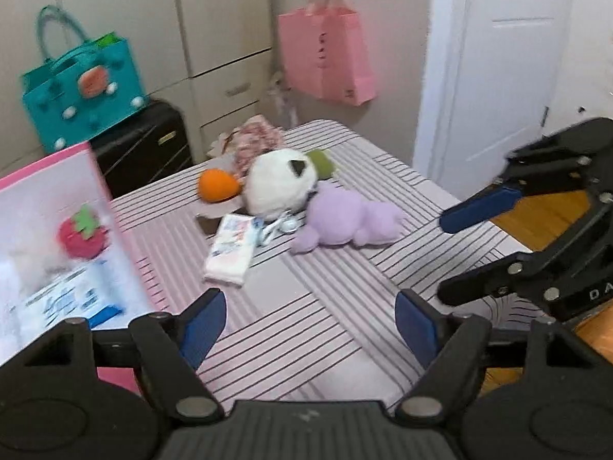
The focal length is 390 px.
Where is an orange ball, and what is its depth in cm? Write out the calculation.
Pixel: (215, 184)
Endpoints: (219, 169), (219, 201)
Size in the image = 201 - 169 = 32 px
Physical size ≈ 3.9 cm
Depth = focal length × physical size / size in the image = 390 × 3.9 / 32 = 47.5 cm
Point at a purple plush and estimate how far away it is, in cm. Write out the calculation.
Pixel: (342, 217)
Endpoints: (306, 216), (388, 243)
Size in the image = √((388 - 306)² + (243 - 216)²) = 86 px
Physical size ≈ 9.0 cm
Depth = focal length × physical size / size in the image = 390 × 9.0 / 86 = 40.8 cm
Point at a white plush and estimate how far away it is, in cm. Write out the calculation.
Pixel: (276, 189)
Endpoints: (267, 220), (292, 149)
Size in the image = √((292 - 267)² + (220 - 149)²) = 75 px
Physical size ≈ 8.0 cm
Depth = focal length × physical size / size in the image = 390 × 8.0 / 75 = 41.6 cm
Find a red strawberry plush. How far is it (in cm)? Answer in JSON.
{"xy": [81, 233], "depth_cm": 37.3}
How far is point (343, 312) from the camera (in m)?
0.343
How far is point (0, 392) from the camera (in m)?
0.048
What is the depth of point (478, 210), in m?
0.224
